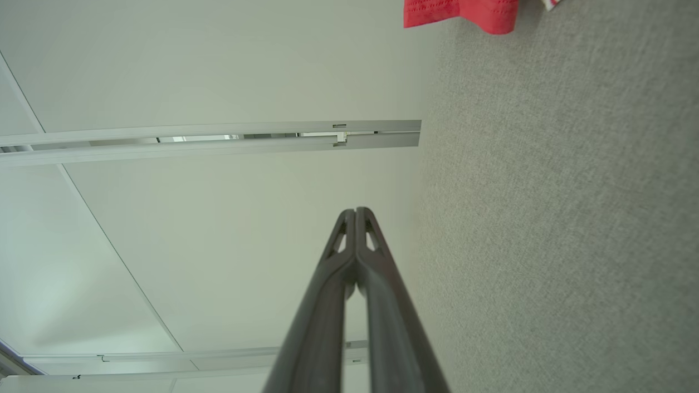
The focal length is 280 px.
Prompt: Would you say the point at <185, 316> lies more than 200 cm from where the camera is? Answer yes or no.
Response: No

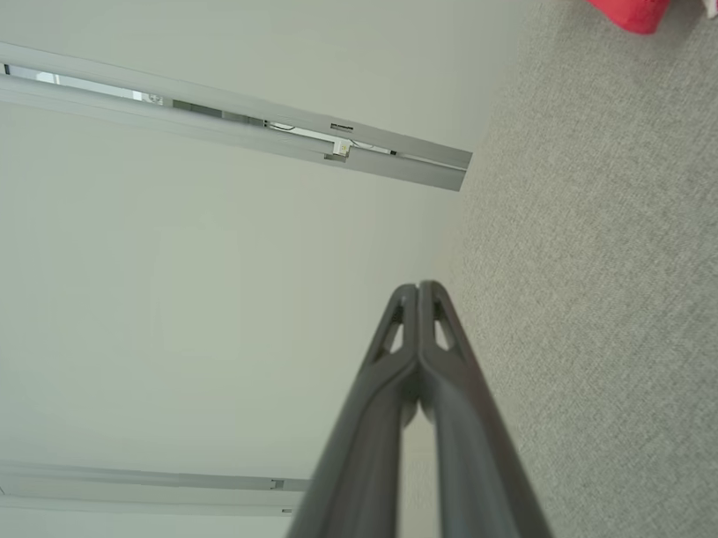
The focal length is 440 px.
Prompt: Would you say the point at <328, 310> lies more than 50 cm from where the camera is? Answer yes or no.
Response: Yes

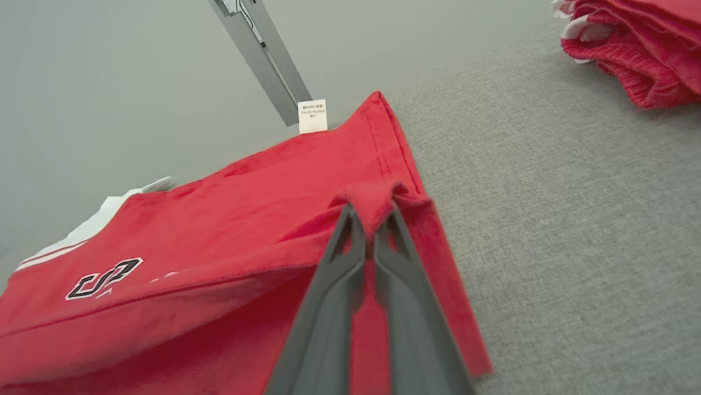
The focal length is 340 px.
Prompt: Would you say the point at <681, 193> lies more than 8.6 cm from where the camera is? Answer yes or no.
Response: Yes

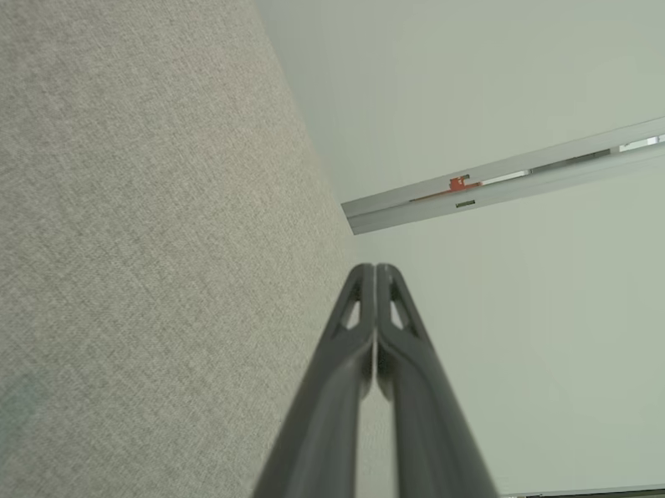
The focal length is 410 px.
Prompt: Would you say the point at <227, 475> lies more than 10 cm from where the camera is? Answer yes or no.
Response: Yes

